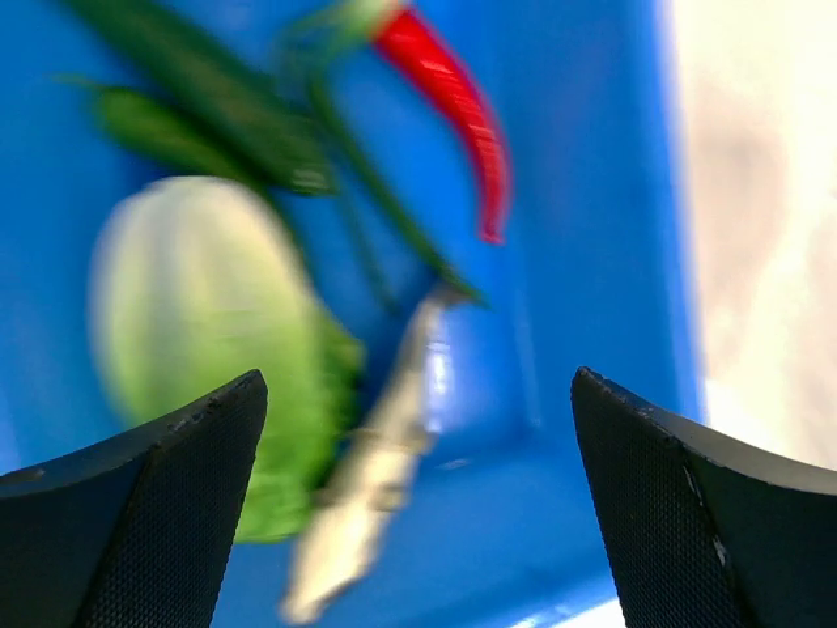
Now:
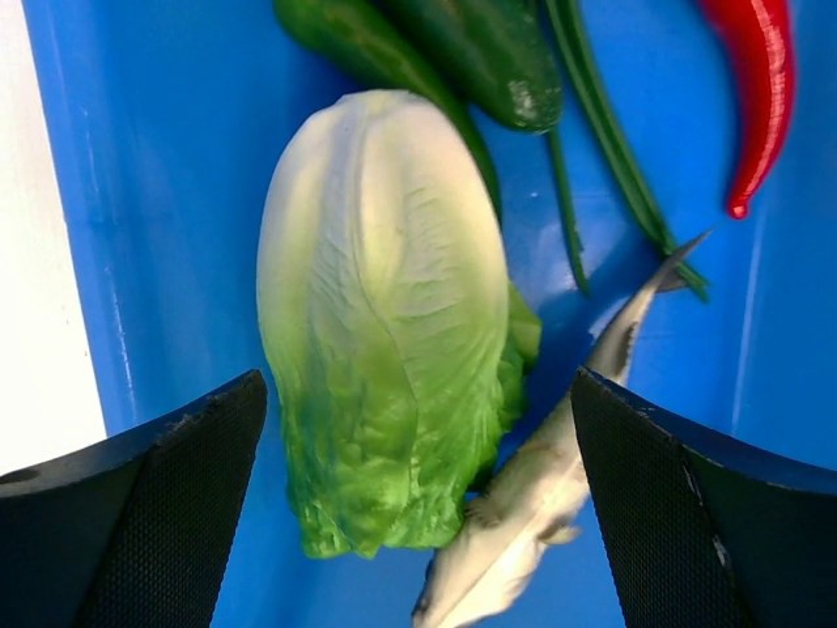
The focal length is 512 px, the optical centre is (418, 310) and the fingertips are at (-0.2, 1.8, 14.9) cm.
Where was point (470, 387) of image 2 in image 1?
[298, 393]
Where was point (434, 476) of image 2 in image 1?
[280, 467]
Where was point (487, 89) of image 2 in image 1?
[276, 170]
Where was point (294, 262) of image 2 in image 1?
[129, 311]
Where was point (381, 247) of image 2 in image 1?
[199, 294]
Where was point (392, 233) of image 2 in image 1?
[208, 282]
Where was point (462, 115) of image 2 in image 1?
[261, 189]
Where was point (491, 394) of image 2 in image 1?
[321, 400]
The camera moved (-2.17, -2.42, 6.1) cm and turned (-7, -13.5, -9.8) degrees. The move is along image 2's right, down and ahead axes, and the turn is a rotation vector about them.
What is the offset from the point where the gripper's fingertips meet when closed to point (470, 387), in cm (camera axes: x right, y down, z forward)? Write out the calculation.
In image 1: (298, 393)
Lens distortion: small
With the camera's turn undone = (298, 393) rotated by (7, 13.5, 9.8) degrees = (414, 318)
Parallax in y = 318 - 387 = -69 px
Pixels from centre = 318 - 310 = 8 px
Depth = (focal length · move down - pixels from centre · move ahead) / parallax = (512 · (-2.42) - 8 · 6.1) / (-69) = (-1239.04 - 48.8) / (-69) = -1287.84 / (-69) = 18.7 cm
Right of the camera = (x - centre x) · depth / focal length = (470 - 418) · 18.7 / 512 = 1.9 cm
Down from the camera = (y - centre y) · depth / focal length = (387 - 310) · 18.7 / 512 = 2.8 cm
From the fingertips = (right, down, depth) - fingertips = (1.9, 2.8, 18.7) - (-0.2, 1.8, 14.9) = (2.1, 1.0, 3.8) cm
Is that point where the fingertips would close? no
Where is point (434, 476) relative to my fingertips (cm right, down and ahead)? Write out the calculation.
In image 1: (280, 467)
Lens distortion: small
With the camera's turn undone = (280, 467) rotated by (7, 13.5, 9.8) degrees = (388, 382)
Parallax in y = 382 - 476 = -94 px
Pixels from centre = 382 - 310 = 72 px
Depth = (focal length · move down - pixels from centre · move ahead) / parallax = (512 · (-2.42) - 72 · 6.1) / (-94) = (-1239.04 - 439.2) / (-94) = -1678.24 / (-94) = 17.9 cm
Right of the camera = (x - centre x) · depth / focal length = (434 - 418) · 17.9 / 512 = 0.6 cm
Down from the camera = (y - centre y) · depth / focal length = (476 - 310) · 17.9 / 512 = 5.8 cm
From the fingertips = (right, down, depth) - fingertips = (0.6, 5.8, 17.9) - (-0.2, 1.8, 14.9) = (0.8, 4.0, 3.0) cm
Is that point where the fingertips would close? no
